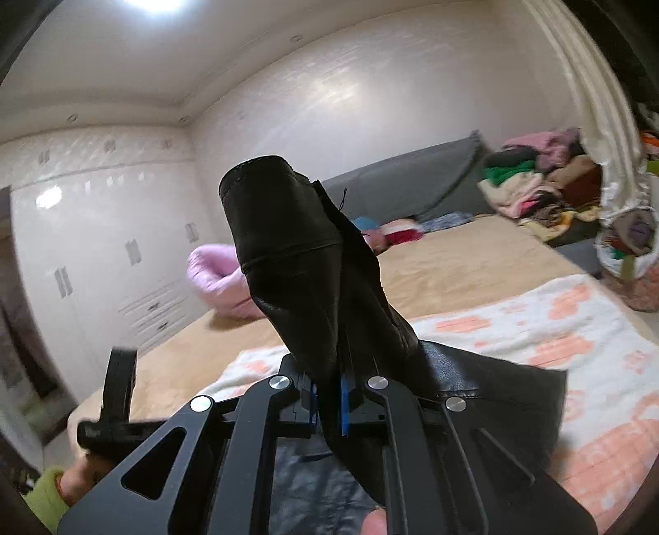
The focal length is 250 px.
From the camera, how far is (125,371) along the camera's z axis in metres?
0.180

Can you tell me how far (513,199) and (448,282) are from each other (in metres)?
0.883

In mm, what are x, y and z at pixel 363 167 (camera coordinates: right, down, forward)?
(299, -887, 2013)

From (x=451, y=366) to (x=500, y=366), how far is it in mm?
39

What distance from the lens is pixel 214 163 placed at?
2624 mm

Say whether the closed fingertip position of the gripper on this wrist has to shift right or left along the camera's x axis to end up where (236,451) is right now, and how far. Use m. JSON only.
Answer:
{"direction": "left", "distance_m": 0.024}

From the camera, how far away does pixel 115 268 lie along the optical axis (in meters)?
1.669

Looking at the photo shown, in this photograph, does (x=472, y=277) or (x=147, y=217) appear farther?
(x=147, y=217)

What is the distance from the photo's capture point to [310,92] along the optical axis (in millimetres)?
2003

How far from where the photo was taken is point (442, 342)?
1.613 feet

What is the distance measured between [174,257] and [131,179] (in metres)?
0.991

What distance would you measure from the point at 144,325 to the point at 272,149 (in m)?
2.114

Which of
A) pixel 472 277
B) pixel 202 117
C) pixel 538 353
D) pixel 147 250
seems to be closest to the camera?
pixel 538 353

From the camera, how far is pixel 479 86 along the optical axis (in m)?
1.415

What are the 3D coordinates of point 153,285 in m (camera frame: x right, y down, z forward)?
(-1.667, 0.134, 2.011)

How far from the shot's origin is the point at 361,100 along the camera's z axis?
1.868m

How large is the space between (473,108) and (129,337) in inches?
138.54

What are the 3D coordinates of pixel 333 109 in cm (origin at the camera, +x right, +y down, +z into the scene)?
(5.2, -148.7, 198.6)

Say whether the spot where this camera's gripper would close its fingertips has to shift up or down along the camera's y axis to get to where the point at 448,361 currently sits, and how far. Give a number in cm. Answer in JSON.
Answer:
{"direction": "down", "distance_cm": 2.8}

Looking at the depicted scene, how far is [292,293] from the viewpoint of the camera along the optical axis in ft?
0.290

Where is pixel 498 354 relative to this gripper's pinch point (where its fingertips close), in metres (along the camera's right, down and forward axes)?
(0.316, 0.116, 0.245)

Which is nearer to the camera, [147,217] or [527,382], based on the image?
[527,382]

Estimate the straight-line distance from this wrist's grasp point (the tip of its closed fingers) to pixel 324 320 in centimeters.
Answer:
4.2

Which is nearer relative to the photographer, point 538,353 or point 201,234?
point 538,353

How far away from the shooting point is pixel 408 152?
73.02 inches

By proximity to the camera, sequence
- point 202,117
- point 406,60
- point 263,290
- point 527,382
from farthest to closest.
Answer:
point 202,117 → point 406,60 → point 527,382 → point 263,290

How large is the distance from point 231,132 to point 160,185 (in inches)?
39.36
